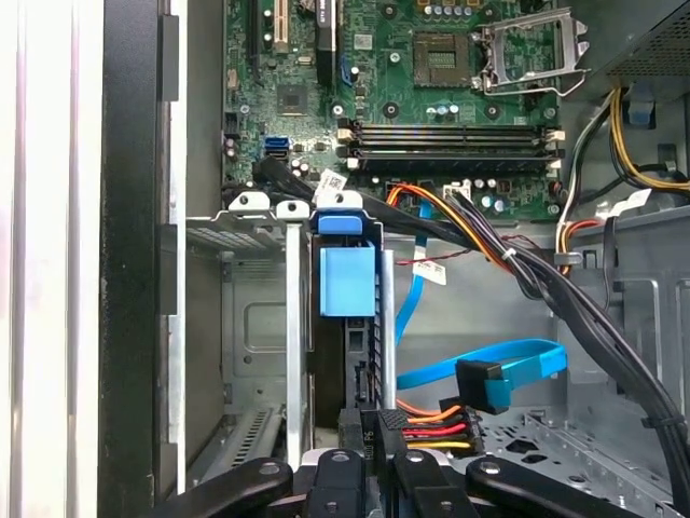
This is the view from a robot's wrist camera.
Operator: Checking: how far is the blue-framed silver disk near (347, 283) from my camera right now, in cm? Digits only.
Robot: 16.3
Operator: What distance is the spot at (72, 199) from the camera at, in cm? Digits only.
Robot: 31.6
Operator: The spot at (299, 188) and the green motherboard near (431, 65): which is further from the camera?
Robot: green motherboard near (431, 65)
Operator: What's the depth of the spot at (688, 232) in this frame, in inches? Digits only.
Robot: 8.0
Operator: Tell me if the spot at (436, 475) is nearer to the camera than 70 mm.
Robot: no
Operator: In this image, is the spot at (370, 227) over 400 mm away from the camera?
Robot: no
